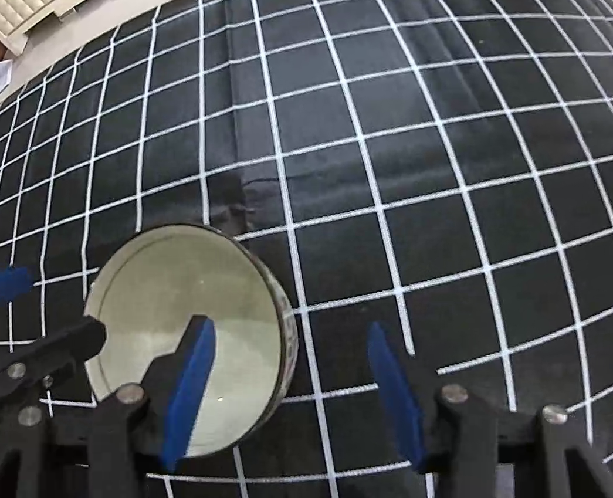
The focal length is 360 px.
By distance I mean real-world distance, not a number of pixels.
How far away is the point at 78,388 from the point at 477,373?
241 mm

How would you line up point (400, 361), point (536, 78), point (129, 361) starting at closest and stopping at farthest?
point (400, 361) → point (129, 361) → point (536, 78)

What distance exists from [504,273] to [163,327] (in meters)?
0.18

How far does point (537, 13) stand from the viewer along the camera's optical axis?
0.662 ft

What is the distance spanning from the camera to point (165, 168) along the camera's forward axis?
0.720 feet

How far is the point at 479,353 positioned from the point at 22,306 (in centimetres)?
31.6

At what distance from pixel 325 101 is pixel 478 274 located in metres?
0.14

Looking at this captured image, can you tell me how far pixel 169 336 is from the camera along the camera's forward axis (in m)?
0.17

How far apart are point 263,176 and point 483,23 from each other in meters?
0.20

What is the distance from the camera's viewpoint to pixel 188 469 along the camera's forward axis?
170mm

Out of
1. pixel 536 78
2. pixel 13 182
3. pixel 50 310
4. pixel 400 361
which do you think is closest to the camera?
pixel 400 361

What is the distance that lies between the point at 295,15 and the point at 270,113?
0.322 ft

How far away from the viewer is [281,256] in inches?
7.55

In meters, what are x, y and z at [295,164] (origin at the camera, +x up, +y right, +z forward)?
(0.049, -0.006, 0.203)

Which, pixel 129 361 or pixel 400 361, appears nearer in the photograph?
pixel 400 361

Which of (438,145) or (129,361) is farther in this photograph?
(438,145)

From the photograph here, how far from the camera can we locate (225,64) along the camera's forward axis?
9.21 inches

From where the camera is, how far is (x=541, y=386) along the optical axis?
0.491ft

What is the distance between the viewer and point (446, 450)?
65 millimetres

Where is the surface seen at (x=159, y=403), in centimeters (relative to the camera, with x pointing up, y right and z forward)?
(-3.7, -3.4, 7.4)

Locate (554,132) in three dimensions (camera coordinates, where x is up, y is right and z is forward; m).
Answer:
(0.071, 0.158, 0.179)

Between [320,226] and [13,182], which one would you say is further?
[13,182]

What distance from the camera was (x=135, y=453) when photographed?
6.0 cm
